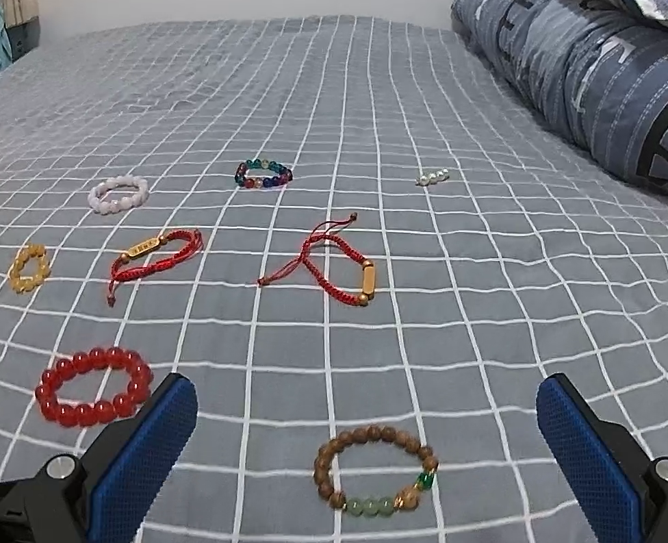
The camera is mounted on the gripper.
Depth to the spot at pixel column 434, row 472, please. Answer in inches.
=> Approx. 7.8 inches.
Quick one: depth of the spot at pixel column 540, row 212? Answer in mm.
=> Approx. 401 millimeters.
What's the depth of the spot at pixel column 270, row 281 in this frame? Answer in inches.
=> Approx. 12.5 inches.
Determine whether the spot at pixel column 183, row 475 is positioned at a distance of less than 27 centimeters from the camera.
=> Yes.
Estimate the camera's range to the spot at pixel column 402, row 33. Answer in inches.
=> Approx. 40.4 inches.
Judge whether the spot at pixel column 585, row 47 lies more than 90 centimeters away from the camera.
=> No.
